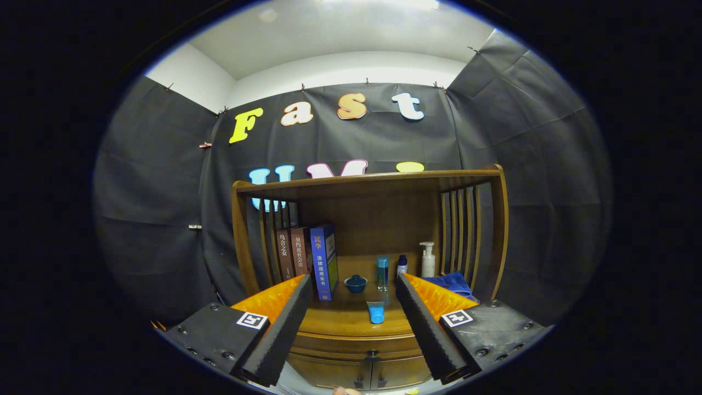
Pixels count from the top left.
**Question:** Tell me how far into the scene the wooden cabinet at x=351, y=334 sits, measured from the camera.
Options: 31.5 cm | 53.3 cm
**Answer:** 31.5 cm

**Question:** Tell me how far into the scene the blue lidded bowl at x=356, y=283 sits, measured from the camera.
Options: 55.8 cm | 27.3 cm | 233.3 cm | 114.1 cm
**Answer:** 55.8 cm

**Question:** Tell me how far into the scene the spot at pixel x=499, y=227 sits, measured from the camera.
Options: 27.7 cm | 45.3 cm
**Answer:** 27.7 cm

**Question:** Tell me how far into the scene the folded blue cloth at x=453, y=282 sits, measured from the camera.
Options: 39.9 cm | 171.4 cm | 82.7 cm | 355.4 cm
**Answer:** 39.9 cm

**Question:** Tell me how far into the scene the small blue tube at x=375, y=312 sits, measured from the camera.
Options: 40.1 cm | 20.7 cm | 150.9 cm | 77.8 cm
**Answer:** 40.1 cm

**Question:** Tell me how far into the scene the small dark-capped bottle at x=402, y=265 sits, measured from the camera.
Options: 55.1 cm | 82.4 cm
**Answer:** 55.1 cm

